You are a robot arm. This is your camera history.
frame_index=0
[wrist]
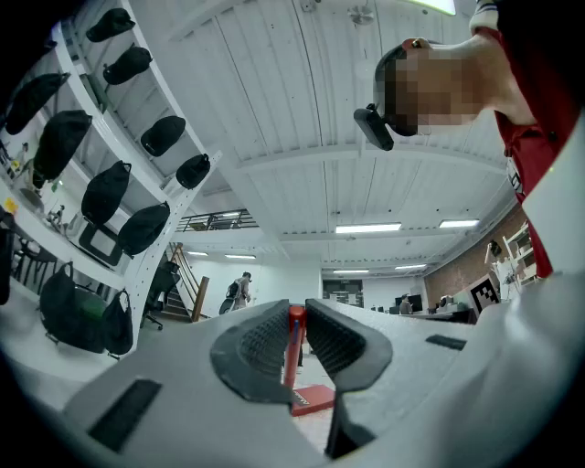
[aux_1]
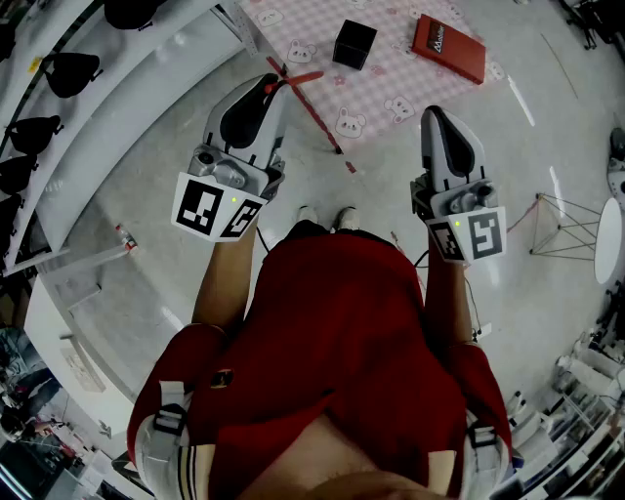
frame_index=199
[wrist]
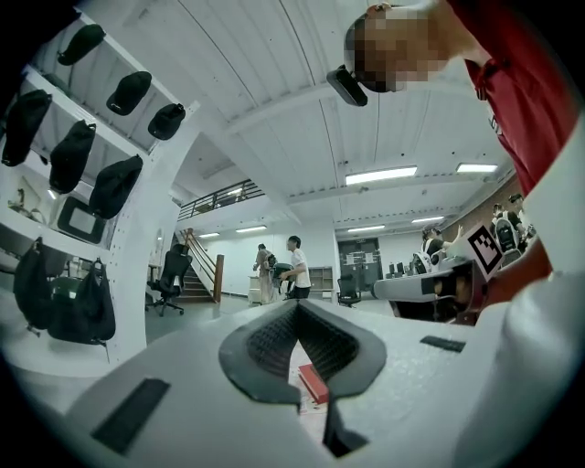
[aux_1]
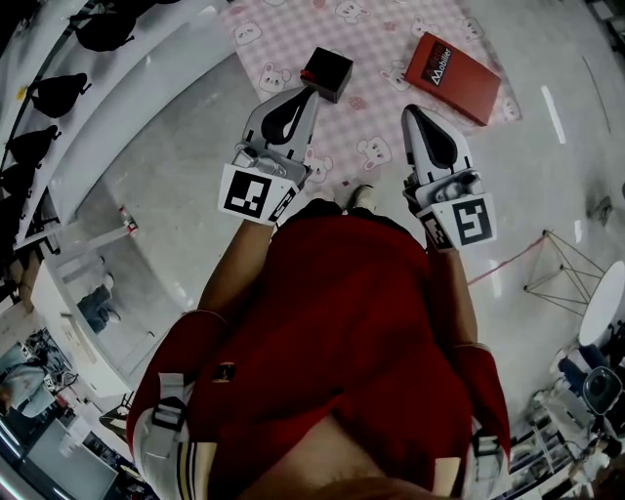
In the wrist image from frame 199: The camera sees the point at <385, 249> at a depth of 16.9 ft.
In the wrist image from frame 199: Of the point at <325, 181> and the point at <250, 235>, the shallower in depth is the point at <325, 181>.
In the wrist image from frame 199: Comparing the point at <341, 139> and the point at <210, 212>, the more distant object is the point at <210, 212>.
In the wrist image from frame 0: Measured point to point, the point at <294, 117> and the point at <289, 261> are 12.6 ft apart.
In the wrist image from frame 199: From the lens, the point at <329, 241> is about 13.1 ft away.
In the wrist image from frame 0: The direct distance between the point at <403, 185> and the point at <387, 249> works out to 8.4 ft.
